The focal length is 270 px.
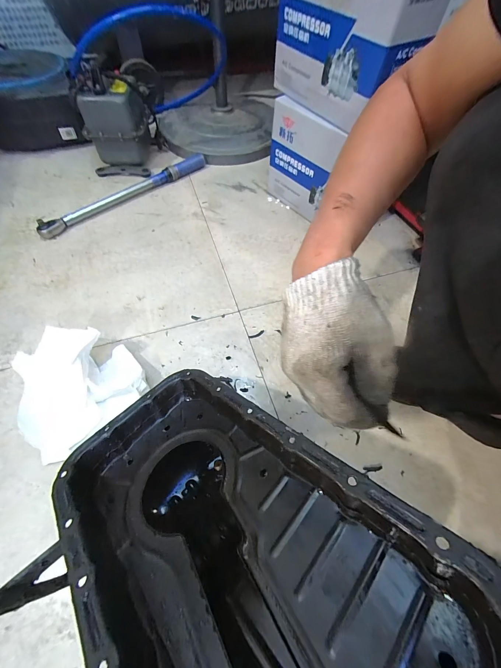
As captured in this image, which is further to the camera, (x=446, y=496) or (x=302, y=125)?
(x=302, y=125)

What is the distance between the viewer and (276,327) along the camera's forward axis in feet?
1.82

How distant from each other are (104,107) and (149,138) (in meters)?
0.23

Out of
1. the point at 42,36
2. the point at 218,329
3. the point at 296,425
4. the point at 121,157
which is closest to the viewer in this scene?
the point at 296,425

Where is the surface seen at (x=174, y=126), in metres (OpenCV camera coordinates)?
(-0.256, -0.697, 0.900)

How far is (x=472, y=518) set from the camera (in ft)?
1.30

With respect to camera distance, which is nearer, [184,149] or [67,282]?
[67,282]

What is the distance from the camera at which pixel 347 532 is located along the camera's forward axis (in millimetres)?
209

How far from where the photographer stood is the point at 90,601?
0.652ft

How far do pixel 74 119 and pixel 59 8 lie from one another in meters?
0.36

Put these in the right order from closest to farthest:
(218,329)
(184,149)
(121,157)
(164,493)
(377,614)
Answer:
(377,614), (164,493), (218,329), (121,157), (184,149)

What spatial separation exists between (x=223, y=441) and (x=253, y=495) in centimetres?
7.2

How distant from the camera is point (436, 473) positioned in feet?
1.39

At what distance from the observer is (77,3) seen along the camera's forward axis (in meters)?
0.79

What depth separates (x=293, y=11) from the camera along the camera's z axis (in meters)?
0.50

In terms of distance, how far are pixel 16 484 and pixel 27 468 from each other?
2.2 centimetres

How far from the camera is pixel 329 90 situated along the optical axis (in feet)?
1.69

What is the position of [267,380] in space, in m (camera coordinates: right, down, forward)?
(0.031, 0.087, 0.498)

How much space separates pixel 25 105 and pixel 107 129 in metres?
0.29

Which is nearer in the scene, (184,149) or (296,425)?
(296,425)

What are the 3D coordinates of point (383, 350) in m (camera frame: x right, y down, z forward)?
(0.094, 0.012, 0.191)

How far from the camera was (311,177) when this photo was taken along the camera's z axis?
25.45 inches

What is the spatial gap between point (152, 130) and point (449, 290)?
3.298 ft
